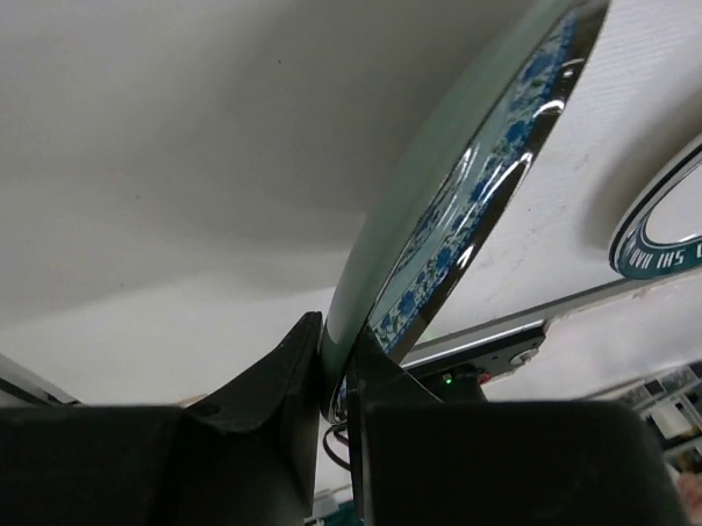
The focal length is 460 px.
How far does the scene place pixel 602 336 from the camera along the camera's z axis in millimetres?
481

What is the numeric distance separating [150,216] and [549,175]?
0.178 m

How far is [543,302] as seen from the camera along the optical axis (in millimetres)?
354

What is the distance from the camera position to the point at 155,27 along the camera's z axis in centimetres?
11.3

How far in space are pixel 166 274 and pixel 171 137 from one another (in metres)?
0.069

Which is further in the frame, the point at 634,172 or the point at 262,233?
the point at 634,172

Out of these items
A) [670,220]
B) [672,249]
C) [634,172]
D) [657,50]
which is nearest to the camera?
[657,50]

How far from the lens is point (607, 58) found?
170 mm

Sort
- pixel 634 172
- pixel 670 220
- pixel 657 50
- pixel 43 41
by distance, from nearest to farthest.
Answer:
1. pixel 43 41
2. pixel 657 50
3. pixel 634 172
4. pixel 670 220

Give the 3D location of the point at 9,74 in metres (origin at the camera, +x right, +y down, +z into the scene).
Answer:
(-0.084, -0.046, 0.112)

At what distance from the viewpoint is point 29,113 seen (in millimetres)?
120

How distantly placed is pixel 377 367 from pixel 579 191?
192 mm

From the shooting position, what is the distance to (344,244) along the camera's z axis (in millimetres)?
211

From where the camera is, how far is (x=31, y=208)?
0.143 meters

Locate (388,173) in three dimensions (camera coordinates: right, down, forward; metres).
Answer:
(0.015, -0.036, 0.183)

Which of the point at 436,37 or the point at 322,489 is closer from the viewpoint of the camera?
the point at 436,37

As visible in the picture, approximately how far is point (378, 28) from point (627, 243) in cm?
20.8

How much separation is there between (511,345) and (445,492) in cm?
41.0

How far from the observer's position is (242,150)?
0.496 feet

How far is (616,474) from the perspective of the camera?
30 millimetres

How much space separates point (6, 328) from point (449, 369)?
0.314 metres

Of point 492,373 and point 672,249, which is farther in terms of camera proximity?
point 492,373

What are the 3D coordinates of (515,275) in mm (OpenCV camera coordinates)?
(108, 8, 297)
